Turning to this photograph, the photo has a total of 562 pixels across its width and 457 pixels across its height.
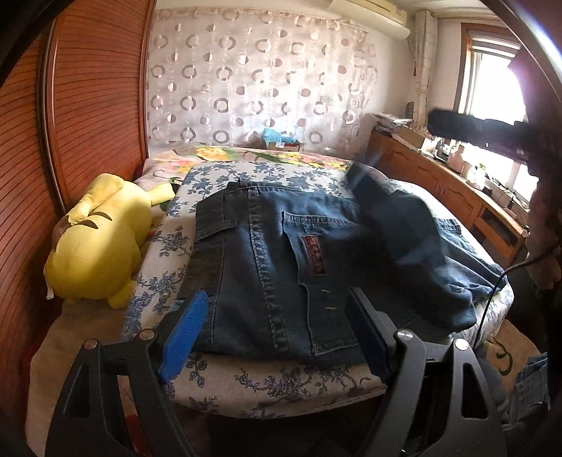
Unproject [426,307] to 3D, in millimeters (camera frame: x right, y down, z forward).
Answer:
(156, 73, 175)

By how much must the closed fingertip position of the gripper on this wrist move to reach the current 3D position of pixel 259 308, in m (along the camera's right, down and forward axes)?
(-0.013, 0.024, 0.037)

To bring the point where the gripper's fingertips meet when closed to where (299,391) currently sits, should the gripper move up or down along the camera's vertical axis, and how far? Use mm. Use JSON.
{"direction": "down", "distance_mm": 89}

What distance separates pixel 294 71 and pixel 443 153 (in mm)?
1560

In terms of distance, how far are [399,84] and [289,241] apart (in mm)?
2608

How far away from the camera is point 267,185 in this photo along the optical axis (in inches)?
10.49

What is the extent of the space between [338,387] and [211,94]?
2.127m

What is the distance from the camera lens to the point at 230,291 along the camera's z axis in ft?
0.591

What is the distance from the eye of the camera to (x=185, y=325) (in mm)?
81

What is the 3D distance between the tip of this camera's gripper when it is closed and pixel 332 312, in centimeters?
7.2

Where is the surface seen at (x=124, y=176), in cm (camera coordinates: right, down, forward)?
(-70.6, -27.7, 80.8)

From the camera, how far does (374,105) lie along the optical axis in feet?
6.024

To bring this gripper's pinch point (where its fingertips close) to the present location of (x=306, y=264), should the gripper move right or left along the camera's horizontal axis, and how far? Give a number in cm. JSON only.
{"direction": "right", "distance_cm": 3.1}

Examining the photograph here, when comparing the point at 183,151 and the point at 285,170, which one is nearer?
the point at 285,170

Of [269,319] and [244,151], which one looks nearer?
[269,319]

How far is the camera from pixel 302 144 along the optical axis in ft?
6.703

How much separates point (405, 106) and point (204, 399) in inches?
111.46

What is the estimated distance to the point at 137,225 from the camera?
475 millimetres

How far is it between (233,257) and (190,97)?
201.8 cm

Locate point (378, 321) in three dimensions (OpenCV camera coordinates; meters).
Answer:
(0.042, 0.035, 0.077)

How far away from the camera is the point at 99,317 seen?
1.110 ft

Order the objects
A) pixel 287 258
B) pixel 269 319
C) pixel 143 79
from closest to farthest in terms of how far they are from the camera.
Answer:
1. pixel 269 319
2. pixel 287 258
3. pixel 143 79

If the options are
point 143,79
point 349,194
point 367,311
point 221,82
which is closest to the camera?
point 367,311

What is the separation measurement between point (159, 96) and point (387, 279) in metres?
2.218

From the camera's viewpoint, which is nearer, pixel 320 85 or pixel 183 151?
pixel 183 151

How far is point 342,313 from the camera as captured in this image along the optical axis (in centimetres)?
17.5

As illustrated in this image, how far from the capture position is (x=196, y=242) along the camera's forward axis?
24.5 cm
